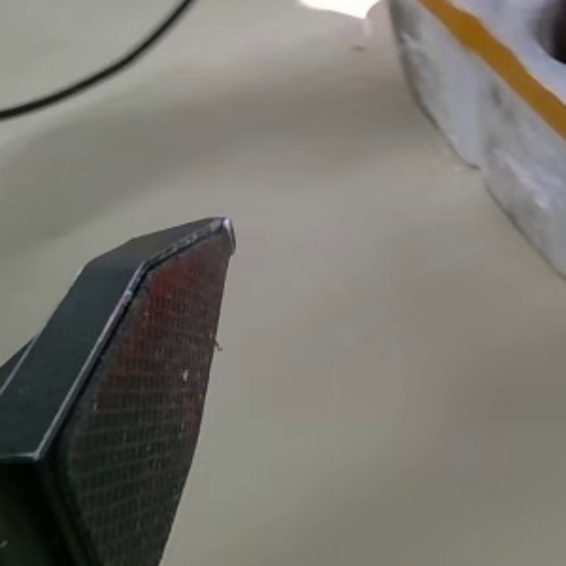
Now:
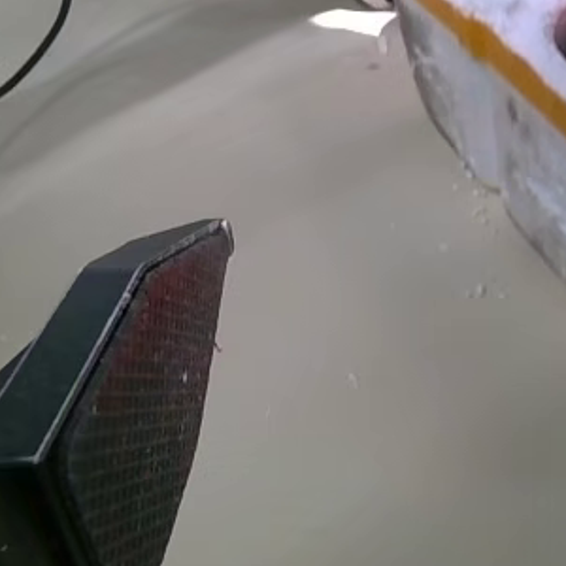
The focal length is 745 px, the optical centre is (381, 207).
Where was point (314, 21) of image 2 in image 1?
[302, 0]
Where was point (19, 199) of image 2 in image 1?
[17, 165]
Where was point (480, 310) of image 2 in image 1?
[460, 275]
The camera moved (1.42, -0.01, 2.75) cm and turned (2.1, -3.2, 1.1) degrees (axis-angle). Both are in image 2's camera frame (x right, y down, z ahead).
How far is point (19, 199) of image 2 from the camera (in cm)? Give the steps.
Same point in image 1: (17, 165)
Lens distortion: small
With the camera's turn undone = (17, 165) rotated by (-2.1, 3.2, -1.1) degrees = (67, 199)
Disparity in x = 67 - 19 = 48 px
Pixels from centre = 67 - 381 = -314 px
Depth = (focal length * move right - pixels from centre * move ahead) / disparity = (745 * 1.42 - (-314) * 2.75) / 48 = (1057.9 - (-863.5)) / 48 = 1921.4 / 48 = 40.0 cm
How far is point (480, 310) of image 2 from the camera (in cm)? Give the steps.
Same point in image 1: (460, 275)
Lens distortion: small
With the camera's turn undone = (460, 275) rotated by (-2.1, 3.2, -1.1) degrees = (504, 301)
Disparity in x = 504 - 480 = 24 px
Pixels from centre = 504 - 381 = 123 px
Depth = (focal length * move right - pixels from centre * move ahead) / disparity = (745 * 1.42 - 123 * 2.75) / 24 = (1057.9 - 338.25) / 24 = 719.65 / 24 = 30.0 cm
